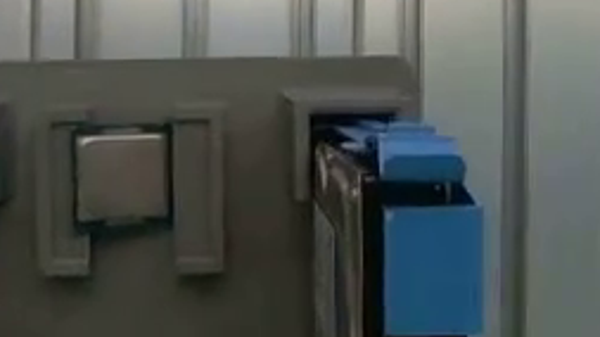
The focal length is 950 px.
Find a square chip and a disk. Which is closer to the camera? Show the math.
Square chip: pixel (124, 174), depth ≈ 33.1 cm
Disk: pixel (425, 266), depth ≈ 19.0 cm
Depths: 19.0 < 33.1
Closer to the camera: disk
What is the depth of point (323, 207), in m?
0.270
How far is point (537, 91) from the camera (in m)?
0.354
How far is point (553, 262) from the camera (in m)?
0.352
